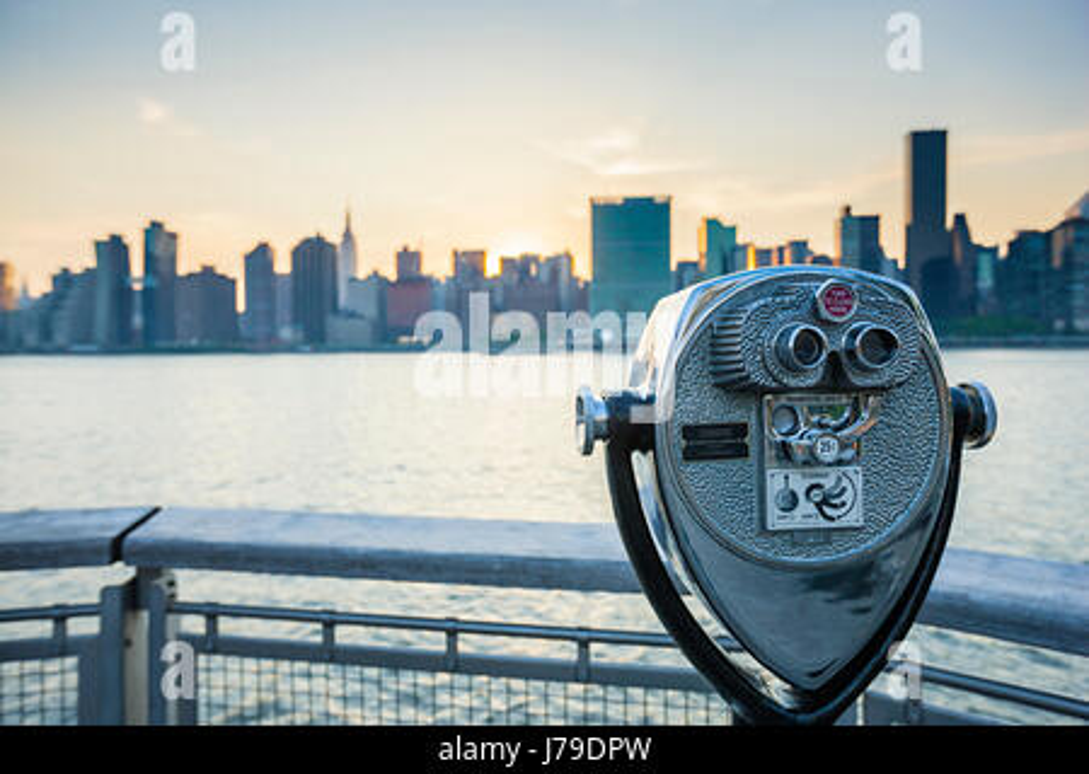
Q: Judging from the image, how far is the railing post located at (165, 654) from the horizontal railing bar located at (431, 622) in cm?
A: 58
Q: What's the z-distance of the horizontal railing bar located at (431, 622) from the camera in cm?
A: 277
